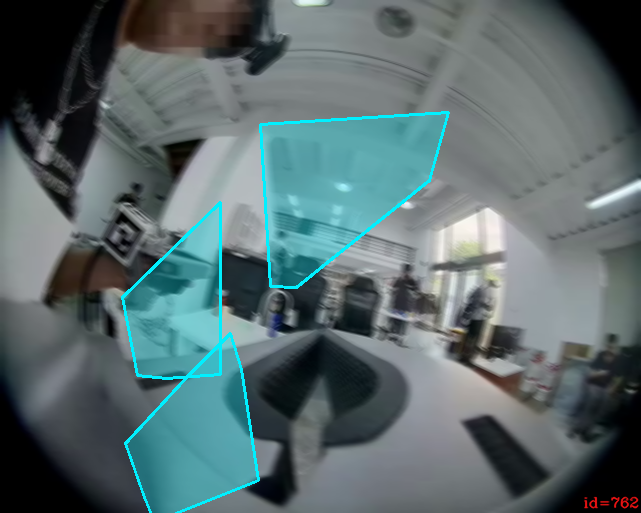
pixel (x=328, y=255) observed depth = 7.2 m
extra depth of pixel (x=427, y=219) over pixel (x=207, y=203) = 4.6 m
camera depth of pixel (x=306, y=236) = 6.8 m
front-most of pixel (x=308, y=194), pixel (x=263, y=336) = Pixel (x=263, y=336)
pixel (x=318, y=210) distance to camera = 7.0 m
